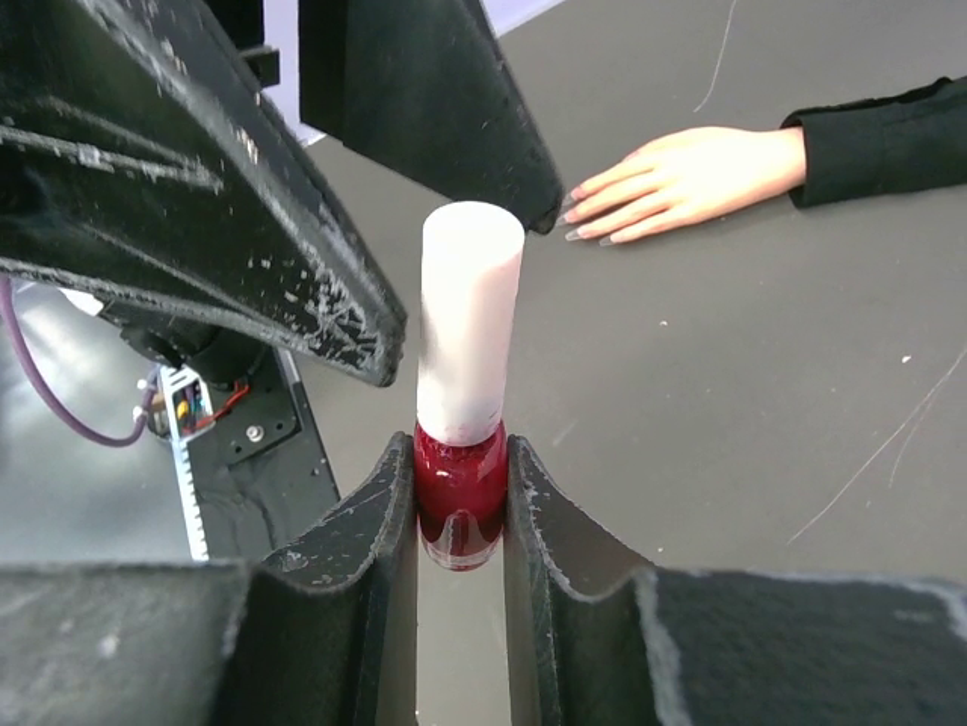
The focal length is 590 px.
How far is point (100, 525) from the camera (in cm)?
50.8
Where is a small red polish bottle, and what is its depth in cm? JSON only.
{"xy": [472, 238], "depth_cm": 8.3}
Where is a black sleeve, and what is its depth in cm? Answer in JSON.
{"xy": [898, 144], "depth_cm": 42.1}
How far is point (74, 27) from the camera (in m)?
0.074
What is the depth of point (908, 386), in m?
0.390
